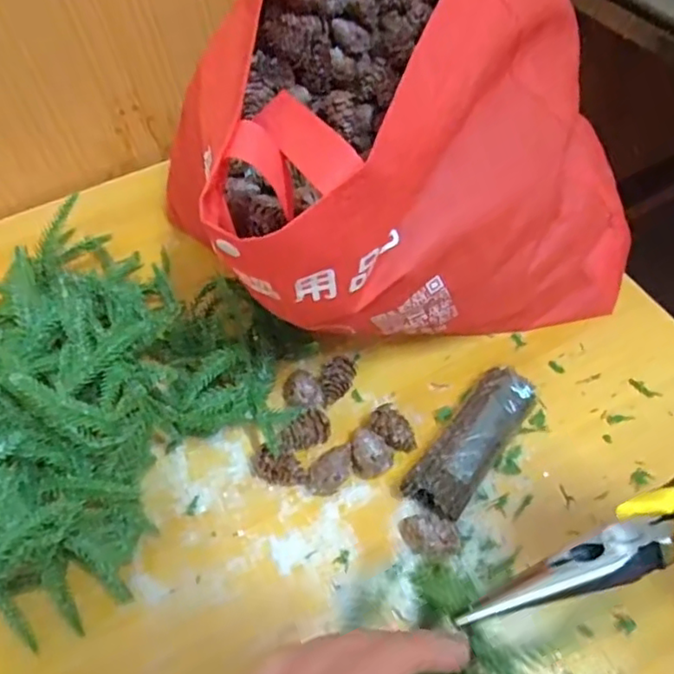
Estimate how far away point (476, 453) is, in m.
0.402
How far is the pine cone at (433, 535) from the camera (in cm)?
38.1
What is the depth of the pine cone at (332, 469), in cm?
41.0
